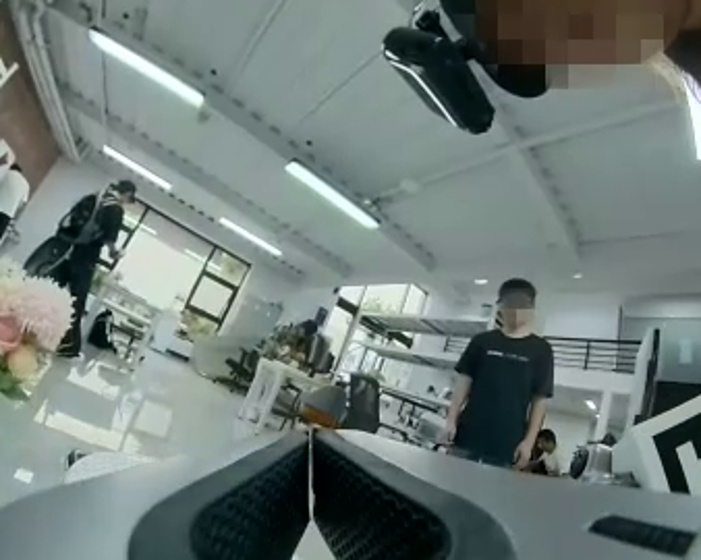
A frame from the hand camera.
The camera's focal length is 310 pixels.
Query: Which is nearest the camera out of the surface at x=378, y=264 and the surface at x=110, y=129?
Result: Between the surface at x=378, y=264 and the surface at x=110, y=129, the one that comes first in depth is the surface at x=110, y=129.
Query: which of the surface at x=241, y=189 and the surface at x=305, y=110 does the camera see from farther away
Result: For the surface at x=241, y=189 versus the surface at x=305, y=110, the deeper object is the surface at x=241, y=189.
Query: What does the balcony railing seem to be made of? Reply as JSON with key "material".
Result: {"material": "metal"}
Query: Give the depth of the dark shirt at x=500, y=372 relative to the camera.
Result: Measured from the camera, the dark shirt at x=500, y=372 is 1.57 m away.
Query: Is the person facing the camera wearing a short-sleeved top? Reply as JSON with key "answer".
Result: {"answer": "yes"}
Query: What is the depth value of the surface at x=276, y=11?
Result: Looking through the camera, the surface at x=276, y=11 is about 1.80 m away.
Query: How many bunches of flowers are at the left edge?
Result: There is one bunch of flowers at the left edge.
